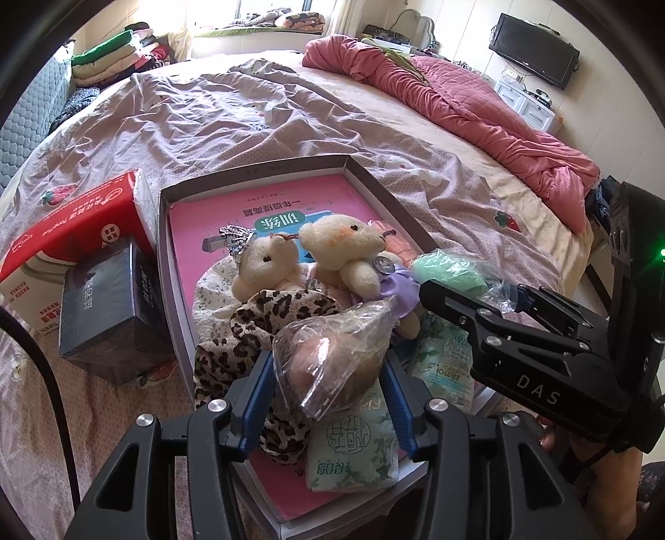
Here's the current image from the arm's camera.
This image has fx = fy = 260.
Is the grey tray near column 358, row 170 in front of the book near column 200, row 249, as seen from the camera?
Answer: No.
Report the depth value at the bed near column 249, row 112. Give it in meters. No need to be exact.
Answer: 0.41 meters.
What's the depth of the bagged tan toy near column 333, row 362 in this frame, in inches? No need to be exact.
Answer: 4 inches.
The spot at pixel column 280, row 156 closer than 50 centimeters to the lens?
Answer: Yes.
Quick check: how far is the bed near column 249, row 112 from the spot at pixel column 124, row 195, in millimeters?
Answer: 399 millimeters.
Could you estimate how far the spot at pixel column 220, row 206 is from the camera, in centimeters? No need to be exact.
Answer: 23 centimeters.
